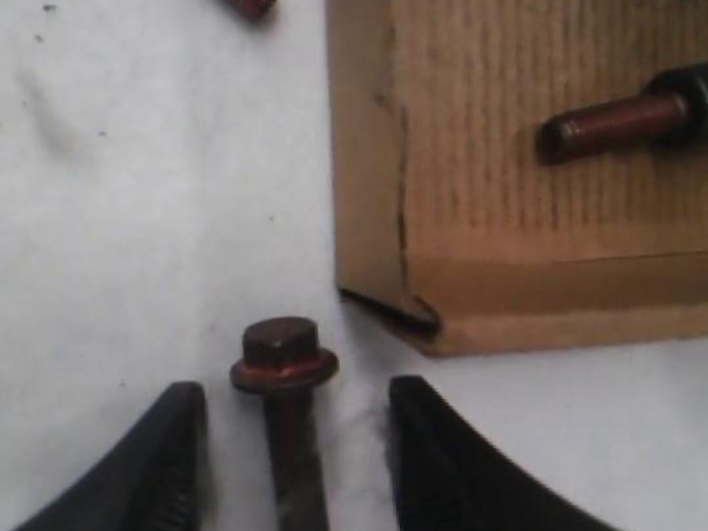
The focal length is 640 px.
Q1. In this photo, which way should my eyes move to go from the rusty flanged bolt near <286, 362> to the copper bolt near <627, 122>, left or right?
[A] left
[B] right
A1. B

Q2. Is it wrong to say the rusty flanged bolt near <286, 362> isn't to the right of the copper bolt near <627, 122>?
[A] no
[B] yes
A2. A

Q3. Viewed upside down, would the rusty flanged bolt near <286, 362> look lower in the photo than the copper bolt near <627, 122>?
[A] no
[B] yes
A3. A

